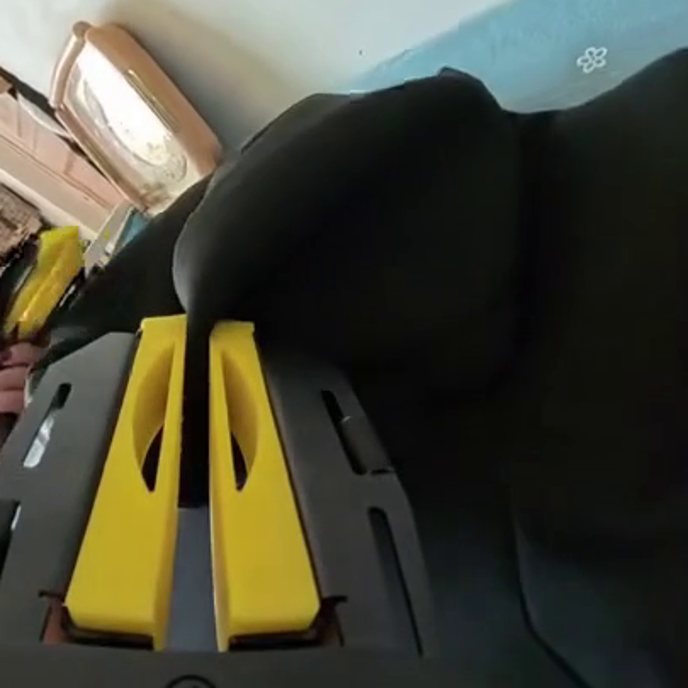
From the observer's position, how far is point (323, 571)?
0.07 m

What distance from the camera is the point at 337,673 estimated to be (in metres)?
0.05

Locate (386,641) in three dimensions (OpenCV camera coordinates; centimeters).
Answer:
(0.9, 4.1, 6.1)

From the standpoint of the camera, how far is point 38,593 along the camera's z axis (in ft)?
0.17

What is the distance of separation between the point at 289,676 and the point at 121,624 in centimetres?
2.4

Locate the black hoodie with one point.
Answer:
[663,321]

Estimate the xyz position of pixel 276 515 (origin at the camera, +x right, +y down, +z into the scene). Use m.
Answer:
(-0.010, 0.028, 0.074)

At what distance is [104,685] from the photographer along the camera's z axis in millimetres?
41

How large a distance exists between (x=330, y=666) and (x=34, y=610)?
40mm

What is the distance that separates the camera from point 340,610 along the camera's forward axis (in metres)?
0.06

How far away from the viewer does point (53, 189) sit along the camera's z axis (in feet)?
5.76

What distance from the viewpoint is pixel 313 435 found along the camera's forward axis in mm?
88

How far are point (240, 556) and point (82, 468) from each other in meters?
0.03

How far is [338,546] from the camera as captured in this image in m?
0.07
